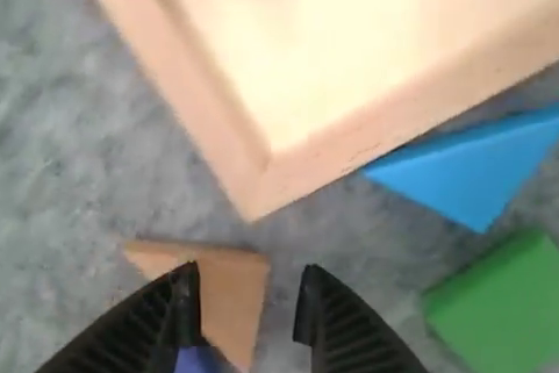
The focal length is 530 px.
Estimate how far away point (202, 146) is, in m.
0.112
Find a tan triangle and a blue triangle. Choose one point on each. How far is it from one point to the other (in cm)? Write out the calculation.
Tan triangle: pixel (231, 273), depth ≈ 12.5 cm
Blue triangle: pixel (467, 173), depth ≈ 11.8 cm
Difference across the image ≈ 5.7 cm
Depth difference = 12.5 - 11.8 = 0.7 cm
Straight-line distance = sqrt(difference across the image^2 + depth difference^2) = sqrt(5.7^2 + 0.7^2) = 5.7 cm
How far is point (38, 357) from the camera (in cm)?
14.0
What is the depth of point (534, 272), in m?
0.129
